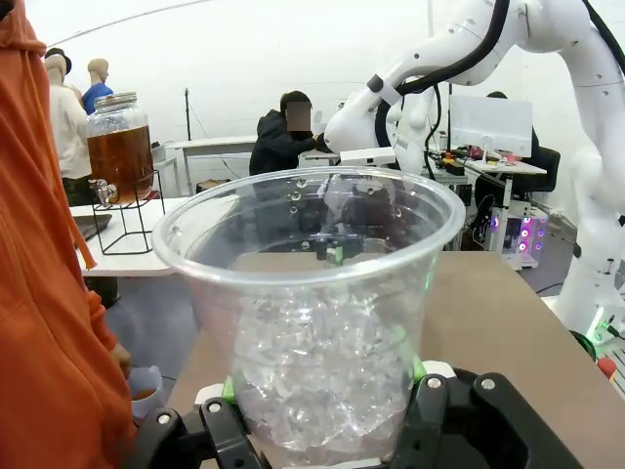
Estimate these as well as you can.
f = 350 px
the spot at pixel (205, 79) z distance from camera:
342 cm
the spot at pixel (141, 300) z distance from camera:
224 cm
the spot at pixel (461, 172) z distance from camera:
219 cm
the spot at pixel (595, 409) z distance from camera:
32 cm
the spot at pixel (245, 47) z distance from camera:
328 cm
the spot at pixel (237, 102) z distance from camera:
355 cm
